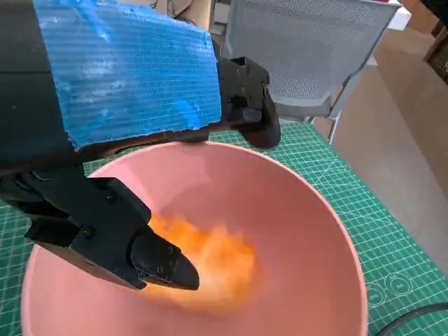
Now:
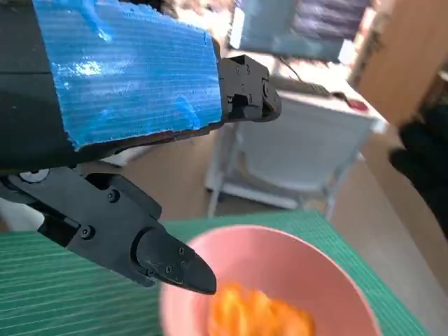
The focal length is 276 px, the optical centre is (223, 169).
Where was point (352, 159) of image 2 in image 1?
[363, 65]
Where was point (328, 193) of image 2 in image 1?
[334, 109]
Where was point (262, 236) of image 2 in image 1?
[217, 155]
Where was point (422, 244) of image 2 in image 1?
[432, 162]
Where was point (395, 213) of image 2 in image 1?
[408, 130]
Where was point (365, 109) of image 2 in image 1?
out of view
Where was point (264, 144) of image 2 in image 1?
[258, 52]
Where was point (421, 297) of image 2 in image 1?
[423, 214]
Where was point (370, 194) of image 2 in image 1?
[382, 111]
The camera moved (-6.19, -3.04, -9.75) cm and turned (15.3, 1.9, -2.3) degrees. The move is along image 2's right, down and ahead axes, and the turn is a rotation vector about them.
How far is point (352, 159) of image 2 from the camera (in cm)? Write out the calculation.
Same point in image 1: (363, 65)
Lens distortion: small
Without the rotation = (363, 65) rotated by (-15.3, -1.9, 2.3) degrees = (346, 149)
Disparity in y = 149 − 159 = -10 px
Pixels from centre = 149 − 169 = -20 px
Depth = (focal length × move down − pixels from centre × move ahead) ÷ disparity = (276 × (-3.04) − (-20) × (-9.75)) ÷ (-10) = (-839.04 − 195) ÷ (-10) = -1034.04 ÷ (-10) = 103.4 cm
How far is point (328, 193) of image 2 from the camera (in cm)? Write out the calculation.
Same point in image 1: (334, 109)
Lens distortion: small
Without the rotation = (334, 109) rotated by (-15.3, -1.9, 2.3) degrees = (322, 188)
Disparity in x = 322 − 328 = -6 px, too small to triangulate
Depth by eye ≈ 119.9 cm
